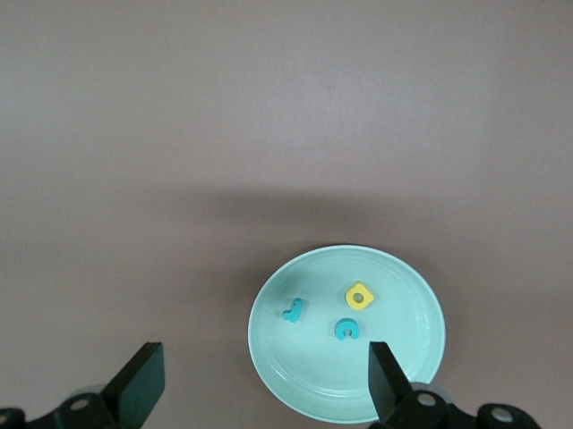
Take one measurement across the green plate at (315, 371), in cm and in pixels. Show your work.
Real size: about 19.5 cm
Opposite edges: (268, 386), (421, 277)
Size in pixels = sqrt((421 - 268)^2 + (386 - 277)^2) = 188 px
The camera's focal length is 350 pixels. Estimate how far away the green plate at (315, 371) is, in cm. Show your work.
Distance = focal length * real size / size in pixels = 350 * 19.5 / 188 = 36.3 cm
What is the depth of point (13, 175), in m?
0.364
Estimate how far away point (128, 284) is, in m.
0.380
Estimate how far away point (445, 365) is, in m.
0.375
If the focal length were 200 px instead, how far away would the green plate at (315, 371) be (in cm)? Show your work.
Distance = focal length * real size / size in pixels = 200 * 19.5 / 188 = 20.7 cm
